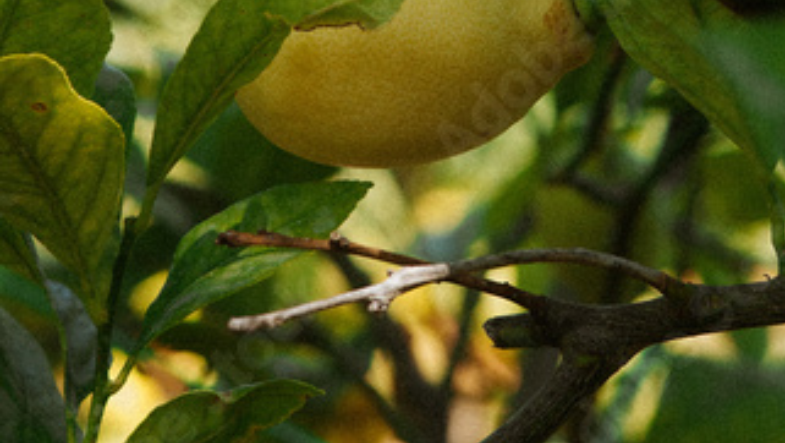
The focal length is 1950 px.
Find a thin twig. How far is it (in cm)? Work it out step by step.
Location: (426, 275)
Endpoints: (221, 241), (676, 280)
Apparent size = sqrt((676 - 221)**2 + (280 - 241)**2) = 457 px
Physical size ~ 11.1 cm
Distance from the camera = focal length * physical size / apparent size = 1950 * 11.1 / 457 = 47.4 cm
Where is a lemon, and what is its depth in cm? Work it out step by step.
Location: (419, 64)
Endpoints: (255, 126), (573, 6)
Apparent size = sqrt((573 - 255)**2 + (126 - 6)**2) = 340 px
Physical size ~ 9.5 cm
Distance from the camera = focal length * physical size / apparent size = 1950 * 9.5 / 340 = 54.5 cm
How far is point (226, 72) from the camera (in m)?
0.504
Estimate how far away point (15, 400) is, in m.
0.564
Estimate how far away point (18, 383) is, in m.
0.565
